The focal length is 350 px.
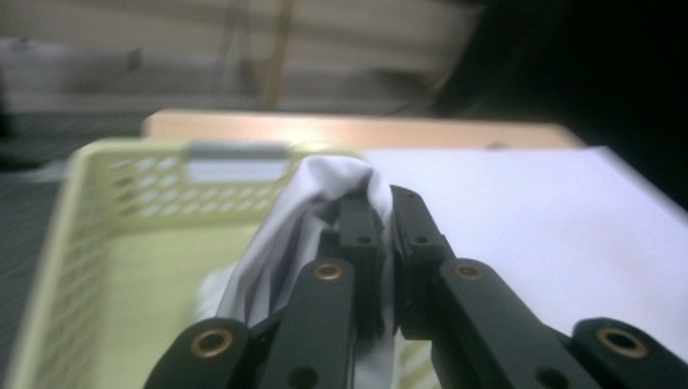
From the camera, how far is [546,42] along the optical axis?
1.34 meters

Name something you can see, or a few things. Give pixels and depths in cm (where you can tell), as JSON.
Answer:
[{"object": "cloth", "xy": [325, 190]}, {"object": "basket", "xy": [98, 235], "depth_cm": 24.0}]

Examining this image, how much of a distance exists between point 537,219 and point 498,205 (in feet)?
0.19

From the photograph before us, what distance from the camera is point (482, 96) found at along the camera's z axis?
155.6cm

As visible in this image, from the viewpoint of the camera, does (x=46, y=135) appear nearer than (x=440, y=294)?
No

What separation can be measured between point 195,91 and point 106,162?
1.43 meters

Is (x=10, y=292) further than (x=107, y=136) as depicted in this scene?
No

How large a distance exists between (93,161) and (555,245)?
1.589ft

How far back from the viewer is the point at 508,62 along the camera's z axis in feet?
4.67

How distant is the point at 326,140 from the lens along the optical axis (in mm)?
490

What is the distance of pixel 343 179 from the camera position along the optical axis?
0.337ft

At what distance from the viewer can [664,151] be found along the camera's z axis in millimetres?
1068

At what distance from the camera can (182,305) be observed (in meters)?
0.26

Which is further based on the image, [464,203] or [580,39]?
[580,39]

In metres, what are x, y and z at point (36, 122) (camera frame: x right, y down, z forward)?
(-1.021, -0.240, 1.158)

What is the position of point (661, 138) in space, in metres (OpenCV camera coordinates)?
(0.972, -0.173, 1.072)

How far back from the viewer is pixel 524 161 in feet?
1.85

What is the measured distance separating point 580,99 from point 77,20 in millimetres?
1725
